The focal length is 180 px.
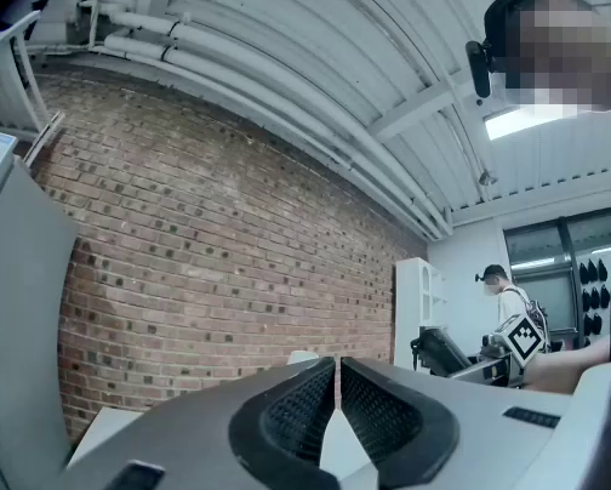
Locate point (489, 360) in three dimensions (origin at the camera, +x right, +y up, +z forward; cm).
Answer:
(28.5, -17.9, 16.5)

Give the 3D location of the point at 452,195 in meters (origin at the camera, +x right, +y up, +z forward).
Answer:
(2.025, 0.752, 2.046)

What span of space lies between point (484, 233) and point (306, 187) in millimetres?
2573

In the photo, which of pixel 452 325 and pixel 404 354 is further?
pixel 452 325

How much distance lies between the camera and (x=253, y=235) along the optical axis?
3.538 ft

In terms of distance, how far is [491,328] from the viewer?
4.557 ft

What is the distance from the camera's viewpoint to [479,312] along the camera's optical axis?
5.195 feet

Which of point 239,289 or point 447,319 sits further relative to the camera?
point 447,319

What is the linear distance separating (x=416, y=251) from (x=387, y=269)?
90.9 centimetres

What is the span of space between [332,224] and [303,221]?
0.276m

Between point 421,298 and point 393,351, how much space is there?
61.9 cm

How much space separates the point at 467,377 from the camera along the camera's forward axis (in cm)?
16.4

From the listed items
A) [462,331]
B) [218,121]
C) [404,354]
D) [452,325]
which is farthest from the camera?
[452,325]

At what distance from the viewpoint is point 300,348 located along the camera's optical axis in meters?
1.032

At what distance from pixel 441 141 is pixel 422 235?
1.486m

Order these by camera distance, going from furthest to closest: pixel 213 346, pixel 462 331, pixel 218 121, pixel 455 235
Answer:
pixel 455 235
pixel 462 331
pixel 218 121
pixel 213 346

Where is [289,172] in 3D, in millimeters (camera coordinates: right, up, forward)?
(-129, 540, 1348)

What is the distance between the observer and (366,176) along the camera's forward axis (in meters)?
1.630

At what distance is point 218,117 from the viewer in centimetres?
113.0

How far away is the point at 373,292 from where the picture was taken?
1542 mm

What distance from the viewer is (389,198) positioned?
180.8 cm

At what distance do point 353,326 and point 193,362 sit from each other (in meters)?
1.102
